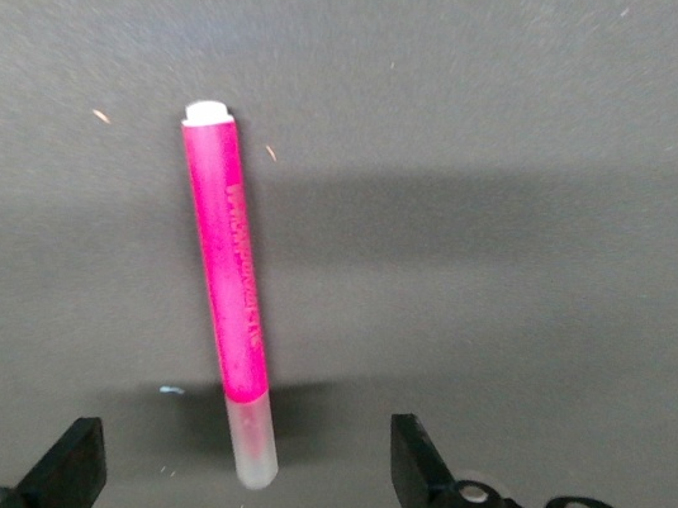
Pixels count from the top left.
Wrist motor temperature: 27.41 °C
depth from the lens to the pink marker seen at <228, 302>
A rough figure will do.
Approx. 16 centimeters

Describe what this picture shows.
A bright pink marker with a translucent cap lies on a plain grey surface with a few tiny scraps around it, and two black gripper fingers show at the bottom edge.

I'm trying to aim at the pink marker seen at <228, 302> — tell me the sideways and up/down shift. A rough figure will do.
Left by 1 centimeter, up by 5 centimeters

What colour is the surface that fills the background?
The surface is grey.

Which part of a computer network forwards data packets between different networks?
A router forwards data packets between different networks.

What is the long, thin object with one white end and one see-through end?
A marker pen

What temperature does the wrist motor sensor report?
The wrist motor sensor reports 27.41 °C.

